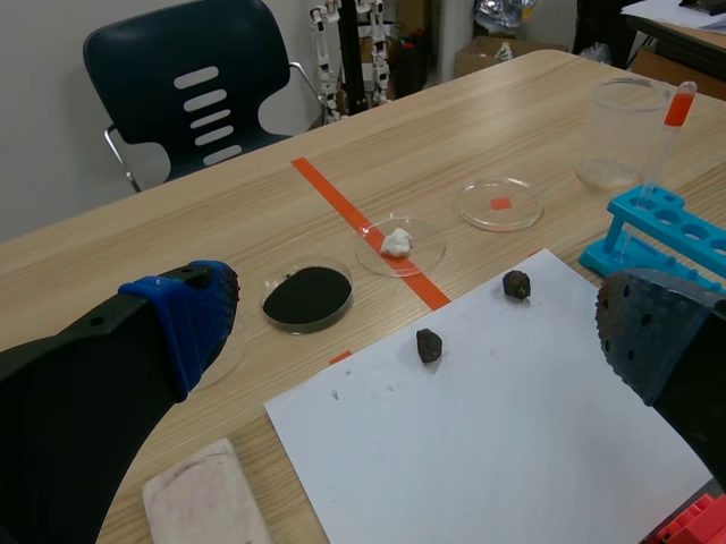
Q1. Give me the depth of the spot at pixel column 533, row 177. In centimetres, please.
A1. 52.8 cm.

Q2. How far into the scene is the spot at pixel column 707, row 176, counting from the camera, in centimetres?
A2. 49.8 cm.

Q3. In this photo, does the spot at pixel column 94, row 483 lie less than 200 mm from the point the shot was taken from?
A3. Yep.

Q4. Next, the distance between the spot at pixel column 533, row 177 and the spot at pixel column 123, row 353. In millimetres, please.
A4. 528 mm.

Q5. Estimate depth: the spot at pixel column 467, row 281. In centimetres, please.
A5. 41.7 cm.

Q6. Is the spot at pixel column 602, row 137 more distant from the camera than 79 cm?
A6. Nope.

